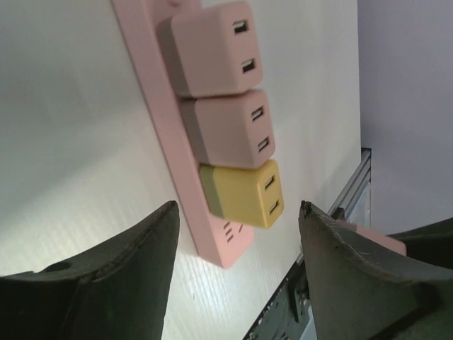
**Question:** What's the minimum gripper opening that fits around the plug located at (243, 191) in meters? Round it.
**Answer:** 0.05

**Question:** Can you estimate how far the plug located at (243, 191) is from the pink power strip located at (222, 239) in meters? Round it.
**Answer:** 0.06

